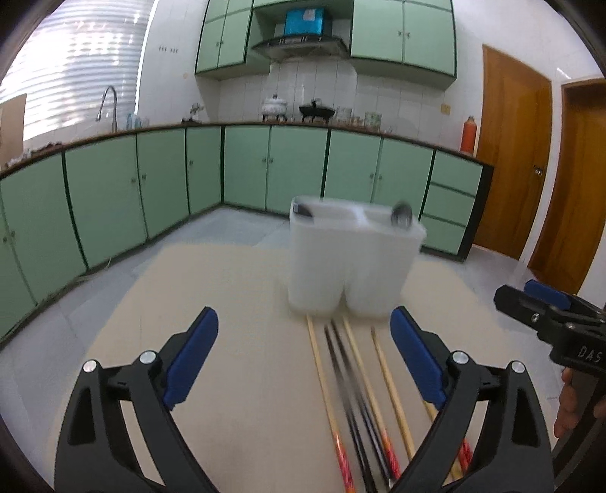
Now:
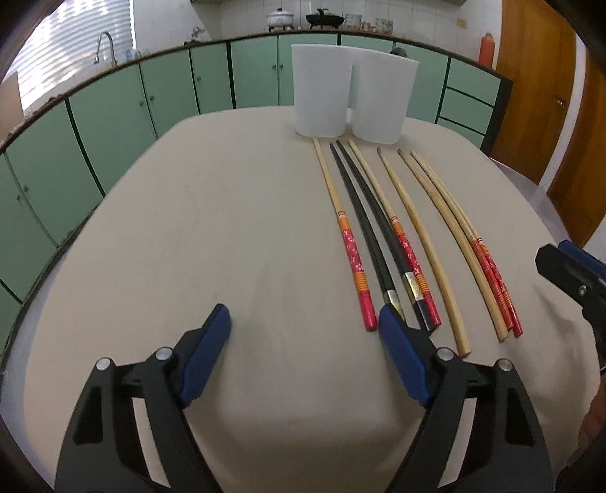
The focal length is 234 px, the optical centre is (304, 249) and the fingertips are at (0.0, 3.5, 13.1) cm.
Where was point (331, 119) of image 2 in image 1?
[327, 293]
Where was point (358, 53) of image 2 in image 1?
[361, 231]
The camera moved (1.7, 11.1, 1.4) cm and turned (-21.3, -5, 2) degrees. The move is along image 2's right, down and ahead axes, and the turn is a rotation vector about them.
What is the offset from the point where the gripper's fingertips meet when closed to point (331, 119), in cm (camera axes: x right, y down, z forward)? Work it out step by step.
Same point in image 1: (327, 293)
Lens distortion: too large to triangulate
Estimated depth ≈ 24.8 cm
Right of the camera ≈ 3.3 cm
Down from the camera ≈ -15.6 cm
Offset = (right, down, depth) - fingertips = (3.3, -15.6, 24.8) - (0.0, 3.5, 13.1) = (3.3, -19.1, 11.7) cm
If I closed now, would that point be between the fingertips? no
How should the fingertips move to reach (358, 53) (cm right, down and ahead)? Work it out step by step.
Same point in image 1: (361, 231)
Lens distortion: too large to triangulate
Estimated depth ≈ 17.7 cm
Right of the camera ≈ 5.7 cm
Down from the camera ≈ -20.7 cm
Offset = (right, down, depth) - fingertips = (5.7, -20.7, 17.7) - (0.0, 3.5, 13.1) = (5.7, -24.2, 4.6) cm
If I closed now, would that point be between the fingertips? no
